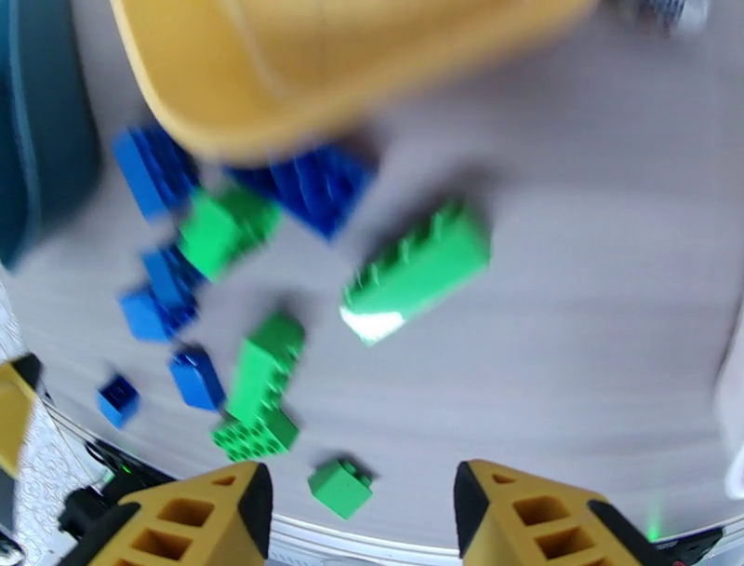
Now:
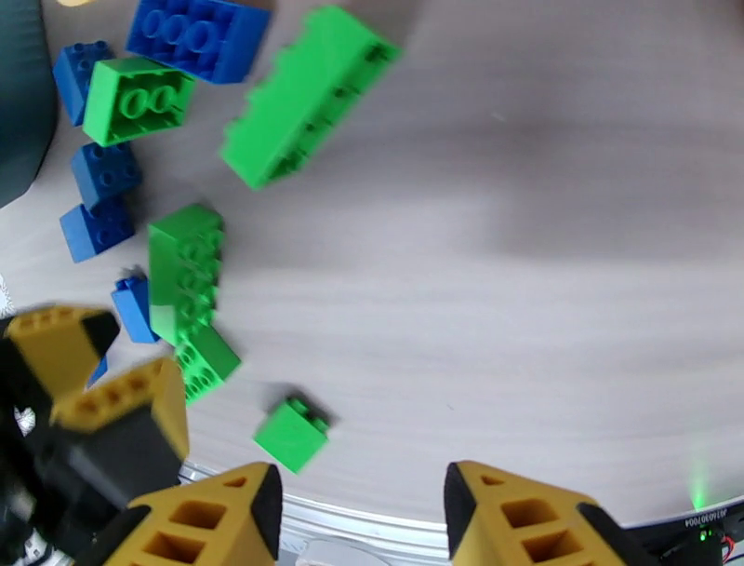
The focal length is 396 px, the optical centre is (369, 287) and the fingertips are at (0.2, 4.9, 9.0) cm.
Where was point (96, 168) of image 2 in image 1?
[176, 271]
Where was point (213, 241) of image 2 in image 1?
[296, 348]
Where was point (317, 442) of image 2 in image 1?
[363, 495]
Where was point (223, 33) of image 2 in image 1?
[345, 196]
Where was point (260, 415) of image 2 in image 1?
[311, 470]
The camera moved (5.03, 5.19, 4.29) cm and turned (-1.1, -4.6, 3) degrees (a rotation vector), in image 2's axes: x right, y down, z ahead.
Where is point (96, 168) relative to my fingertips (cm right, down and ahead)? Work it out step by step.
Match in image 1: (176, 271)
Lens distortion: too large to triangulate
Depth ~ 15.2 cm
Right of the camera ~ -13.7 cm
Down from the camera ~ -6.0 cm
Offset = (right, down, depth) - fingertips = (-13.7, -6.0, 15.2) - (0.2, 4.9, 9.0) = (-13.9, -10.9, 6.2) cm
Would the fingertips close on that exact spot? no
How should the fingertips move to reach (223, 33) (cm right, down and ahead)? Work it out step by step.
Match in image 1: (345, 196)
Lens distortion: too large to triangulate
Depth ~ 11.1 cm
Right of the camera ~ -5.3 cm
Down from the camera ~ -9.2 cm
Offset = (right, down, depth) - fingertips = (-5.3, -9.2, 11.1) - (0.2, 4.9, 9.0) = (-5.5, -14.1, 2.1) cm
Would the fingertips close on that exact spot? no
